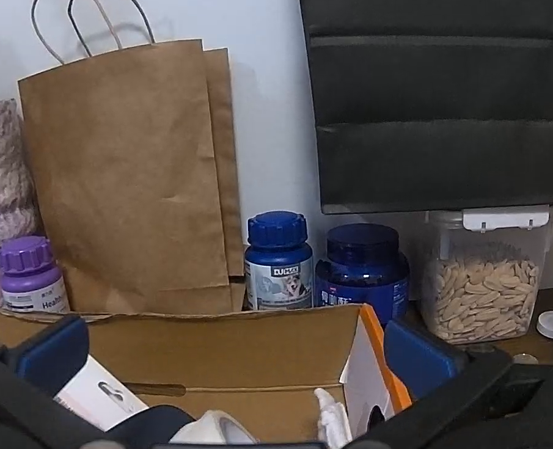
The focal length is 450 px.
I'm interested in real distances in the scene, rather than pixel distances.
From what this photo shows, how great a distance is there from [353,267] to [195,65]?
22.4 cm

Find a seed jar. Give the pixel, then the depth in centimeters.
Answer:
[484, 284], 34.8 centimeters

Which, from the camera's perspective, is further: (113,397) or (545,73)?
(545,73)

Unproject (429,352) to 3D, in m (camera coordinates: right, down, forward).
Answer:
(0.039, 0.032, 0.106)

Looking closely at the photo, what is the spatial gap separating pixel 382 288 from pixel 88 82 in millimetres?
321

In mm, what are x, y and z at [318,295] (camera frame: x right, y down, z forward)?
(40, 66, 418)

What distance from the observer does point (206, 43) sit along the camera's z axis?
421mm

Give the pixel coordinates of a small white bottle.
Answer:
[331, 419]

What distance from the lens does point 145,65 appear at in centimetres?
36.1

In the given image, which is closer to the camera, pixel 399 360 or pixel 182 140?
pixel 399 360

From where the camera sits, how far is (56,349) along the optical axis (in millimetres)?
101

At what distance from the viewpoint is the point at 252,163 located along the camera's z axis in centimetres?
45.1

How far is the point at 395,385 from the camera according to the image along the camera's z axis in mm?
217

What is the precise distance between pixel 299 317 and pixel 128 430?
144mm

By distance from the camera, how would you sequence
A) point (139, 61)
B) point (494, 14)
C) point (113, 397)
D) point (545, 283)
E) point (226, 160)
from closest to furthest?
1. point (113, 397)
2. point (494, 14)
3. point (139, 61)
4. point (226, 160)
5. point (545, 283)

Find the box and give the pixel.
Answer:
(224, 346)

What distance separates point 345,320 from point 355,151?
12.0 centimetres

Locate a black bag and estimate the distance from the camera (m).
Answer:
[450, 16], 0.292 m

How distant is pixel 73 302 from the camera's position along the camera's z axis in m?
0.429

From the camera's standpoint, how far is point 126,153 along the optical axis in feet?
1.245

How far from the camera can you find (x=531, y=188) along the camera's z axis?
12.18 inches
